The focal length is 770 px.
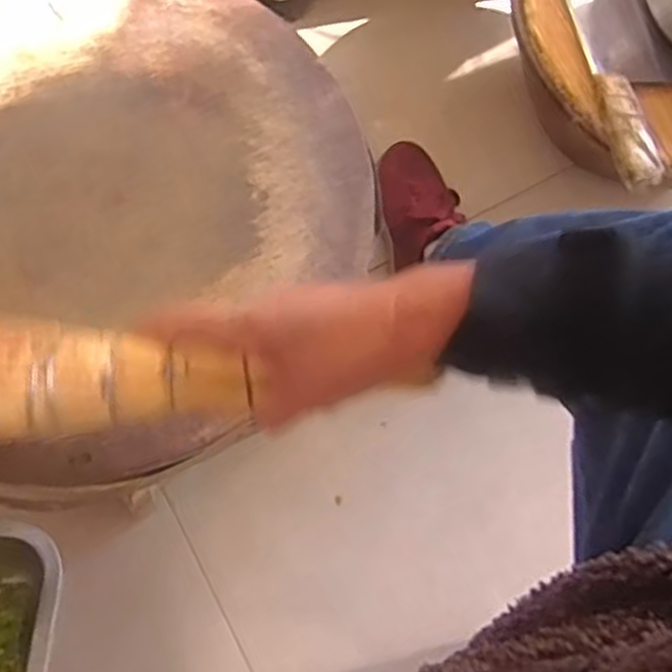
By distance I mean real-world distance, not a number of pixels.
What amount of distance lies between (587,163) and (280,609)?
640 mm

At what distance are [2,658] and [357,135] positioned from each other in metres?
0.477

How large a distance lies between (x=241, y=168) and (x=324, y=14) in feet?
1.685

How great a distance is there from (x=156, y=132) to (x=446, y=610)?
0.544 m

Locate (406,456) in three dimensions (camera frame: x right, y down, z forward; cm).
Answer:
(6.6, 12.1, 83.7)

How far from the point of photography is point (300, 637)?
796 millimetres

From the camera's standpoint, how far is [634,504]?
484 millimetres

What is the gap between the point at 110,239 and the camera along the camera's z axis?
22.97 inches

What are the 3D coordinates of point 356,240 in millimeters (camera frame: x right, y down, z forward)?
(12, -80, 620)

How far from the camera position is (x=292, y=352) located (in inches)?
14.62

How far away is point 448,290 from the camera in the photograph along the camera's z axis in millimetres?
343

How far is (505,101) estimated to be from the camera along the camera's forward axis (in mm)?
1009

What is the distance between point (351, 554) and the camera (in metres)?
0.824

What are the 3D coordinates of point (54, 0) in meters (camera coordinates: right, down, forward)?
(-0.257, -0.305, 0.643)

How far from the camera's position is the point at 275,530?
32.21 inches

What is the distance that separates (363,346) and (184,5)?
1.505 ft

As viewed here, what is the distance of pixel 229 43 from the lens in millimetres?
656
